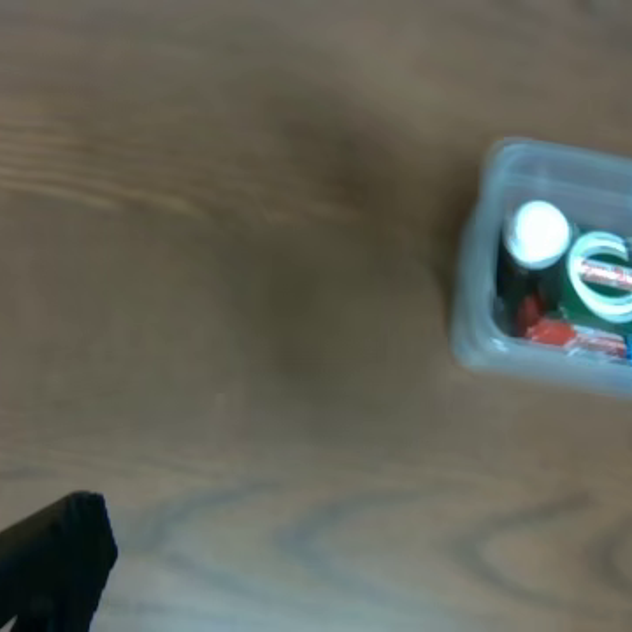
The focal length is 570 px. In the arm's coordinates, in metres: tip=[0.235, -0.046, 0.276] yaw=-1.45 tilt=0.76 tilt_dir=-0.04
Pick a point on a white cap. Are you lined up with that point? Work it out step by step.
White cap: pixel (536, 230)
Spot straight below the gripper: (298, 496)
Error right in the picture: about 0.120 m
Error up in the picture: about 0.141 m
Picture right, in the arm's axes = (cos(yaw), sin(yaw)) = (cos(-1.45), sin(-1.45)) = (0.121, -0.993)
Picture up, in the arm's axes = (-sin(yaw), cos(yaw)) = (0.993, 0.121)
Move = error right * picture right + error up * picture up = 0.120 * (0.121, -0.993) + 0.141 * (0.993, 0.121) = (0.155, -0.102) m
New position = tip + move = (0.235, -0.046) + (0.155, -0.102) = (0.390, -0.148) m
Distance to move = sqrt(0.155^2 + (-0.102)^2) = 0.186 m
Lined up (within 0.02 m)? 0.186 >= 0.02, so no
